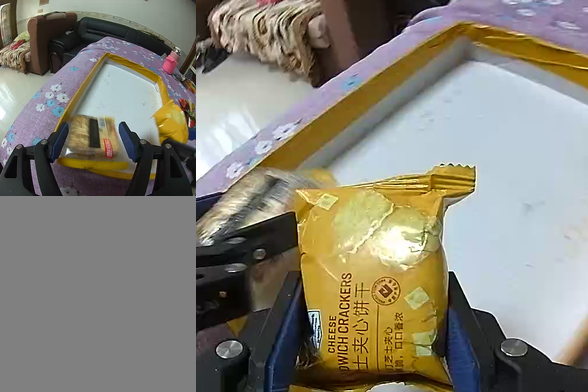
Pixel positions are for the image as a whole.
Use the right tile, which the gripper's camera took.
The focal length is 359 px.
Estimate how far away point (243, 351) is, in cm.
7.4
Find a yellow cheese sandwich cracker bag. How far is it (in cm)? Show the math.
Position in the image: (376, 277)
Opposite edges: (301, 280), (448, 278)
Apparent span = √((448 − 301)² + (280 − 278)²) = 147 px
True span ≈ 4.0 cm
Depth = focal length × true span / apparent span = 359 × 4.0 / 147 = 9.8 cm
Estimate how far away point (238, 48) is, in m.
2.223
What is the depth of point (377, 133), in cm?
30.3
